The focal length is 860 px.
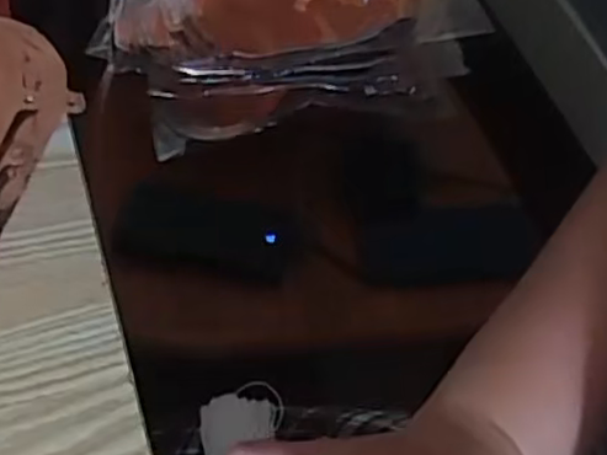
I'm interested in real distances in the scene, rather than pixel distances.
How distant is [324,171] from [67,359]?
499 millimetres

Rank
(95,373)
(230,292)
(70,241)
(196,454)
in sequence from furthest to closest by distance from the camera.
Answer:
(230,292), (196,454), (70,241), (95,373)

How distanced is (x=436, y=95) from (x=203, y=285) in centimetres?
28.3

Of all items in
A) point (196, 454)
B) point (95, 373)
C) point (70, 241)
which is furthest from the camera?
point (196, 454)

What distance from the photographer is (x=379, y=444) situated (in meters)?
0.308

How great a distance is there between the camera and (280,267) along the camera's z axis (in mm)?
799

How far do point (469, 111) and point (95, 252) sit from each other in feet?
1.749

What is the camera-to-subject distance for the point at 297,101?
2.625 feet

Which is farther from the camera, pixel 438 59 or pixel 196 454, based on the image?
pixel 438 59

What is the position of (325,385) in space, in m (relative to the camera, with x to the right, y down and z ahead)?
(0.019, 0.142, 0.777)

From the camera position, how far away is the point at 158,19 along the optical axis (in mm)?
816

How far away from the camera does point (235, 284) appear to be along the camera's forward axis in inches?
30.70

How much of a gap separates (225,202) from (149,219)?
74mm

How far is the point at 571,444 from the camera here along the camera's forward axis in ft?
1.041

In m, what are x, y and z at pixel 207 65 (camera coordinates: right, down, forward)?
(-0.089, -0.150, 0.788)

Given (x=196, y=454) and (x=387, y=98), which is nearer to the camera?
(x=196, y=454)

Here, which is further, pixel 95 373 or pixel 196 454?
pixel 196 454

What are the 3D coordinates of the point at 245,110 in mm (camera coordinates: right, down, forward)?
(-55, -110, 799)

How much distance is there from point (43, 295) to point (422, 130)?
53.2 cm

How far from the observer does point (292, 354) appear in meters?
0.761

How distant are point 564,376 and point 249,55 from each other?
542 millimetres

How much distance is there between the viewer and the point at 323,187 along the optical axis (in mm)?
814

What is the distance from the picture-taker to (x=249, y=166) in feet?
2.635
